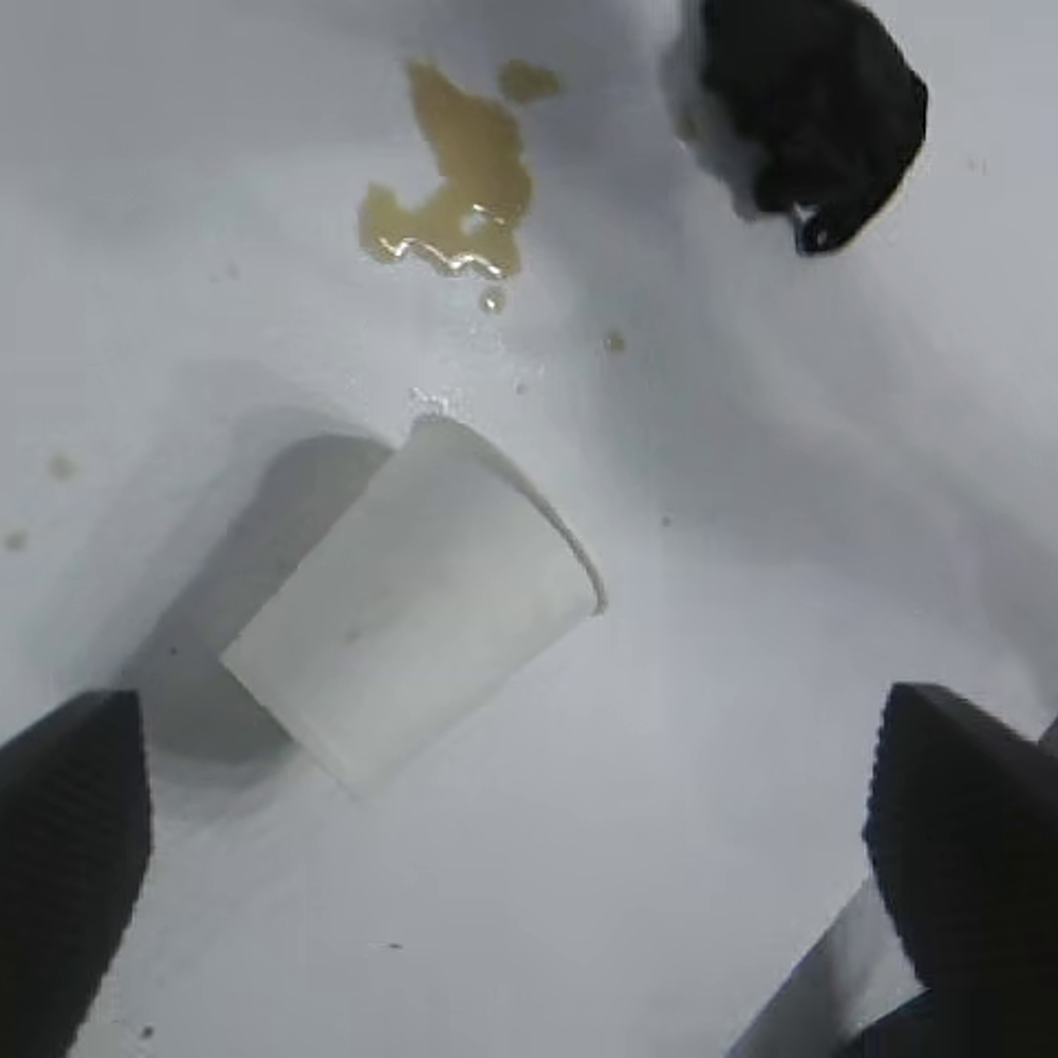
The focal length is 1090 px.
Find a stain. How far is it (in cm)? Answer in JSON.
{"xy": [461, 230], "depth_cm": 32.8}
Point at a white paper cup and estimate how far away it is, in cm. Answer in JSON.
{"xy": [448, 578], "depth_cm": 24.2}
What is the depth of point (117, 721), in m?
0.108
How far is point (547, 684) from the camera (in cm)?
34.4
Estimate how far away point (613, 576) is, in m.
0.358
